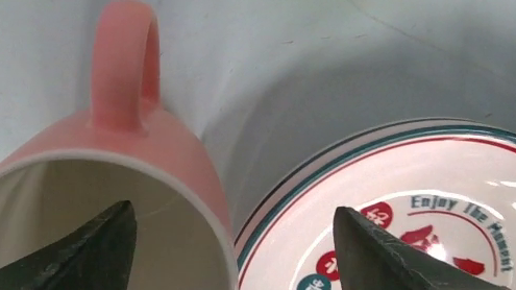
Ignoring left-right and up-down, how far ahead of the fingers along the gripper's axis is the plate at (x=464, y=187)? Tell me briefly.
Answer:
4.8 centimetres or so.
Which side would I find the plate at (x=464, y=187) on relative to my fingers, left or right? Tell me briefly.
Answer:
Right, as far as I can tell.
